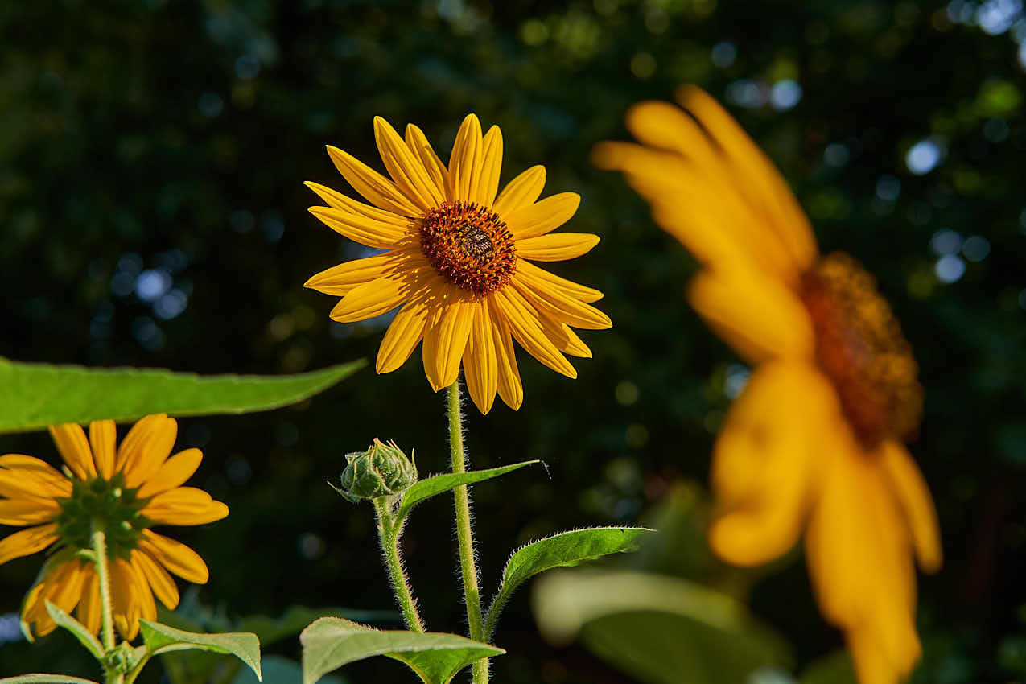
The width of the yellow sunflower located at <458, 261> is 3.4 inches.
